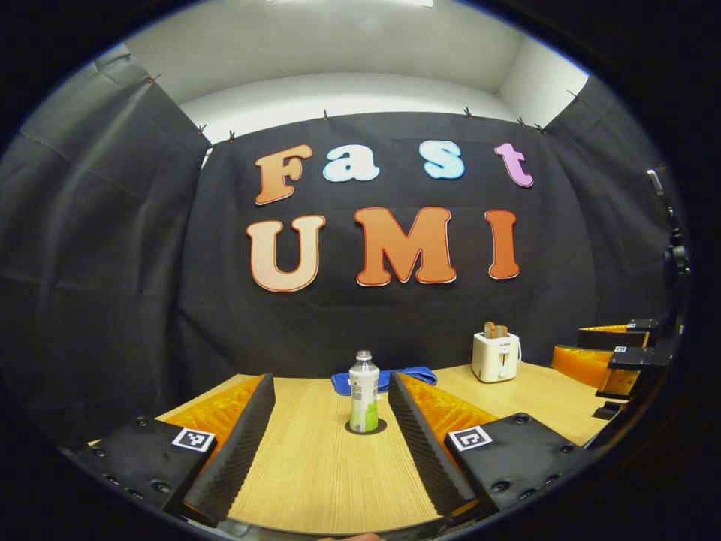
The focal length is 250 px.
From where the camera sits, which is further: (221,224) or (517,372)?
(221,224)

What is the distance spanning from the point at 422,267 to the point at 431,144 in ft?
2.269

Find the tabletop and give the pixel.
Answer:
(315, 466)

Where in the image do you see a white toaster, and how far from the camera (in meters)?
[496,357], 0.621 meters

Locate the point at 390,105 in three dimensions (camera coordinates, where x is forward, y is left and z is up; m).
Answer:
(1.165, -0.231, 1.172)

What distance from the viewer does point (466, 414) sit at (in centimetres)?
9.2

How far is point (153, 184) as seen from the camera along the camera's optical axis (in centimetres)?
63.9

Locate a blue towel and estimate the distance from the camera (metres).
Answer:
(417, 373), 0.731 metres

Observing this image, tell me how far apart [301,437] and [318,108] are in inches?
69.30

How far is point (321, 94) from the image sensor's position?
1226 millimetres

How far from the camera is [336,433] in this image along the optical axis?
0.404 metres

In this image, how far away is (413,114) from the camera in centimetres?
105.6

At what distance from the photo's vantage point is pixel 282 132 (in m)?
1.089

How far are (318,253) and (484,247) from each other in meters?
0.644

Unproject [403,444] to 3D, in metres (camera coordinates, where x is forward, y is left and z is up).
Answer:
(0.347, -0.101, -0.382)

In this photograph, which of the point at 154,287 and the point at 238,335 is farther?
the point at 238,335

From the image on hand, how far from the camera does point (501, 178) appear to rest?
35.66 inches

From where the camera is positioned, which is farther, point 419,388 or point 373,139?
point 373,139

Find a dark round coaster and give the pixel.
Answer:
(381,427)

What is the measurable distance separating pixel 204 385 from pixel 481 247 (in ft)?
4.145

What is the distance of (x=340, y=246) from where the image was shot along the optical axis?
0.860 m

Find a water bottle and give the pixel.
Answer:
(365,391)
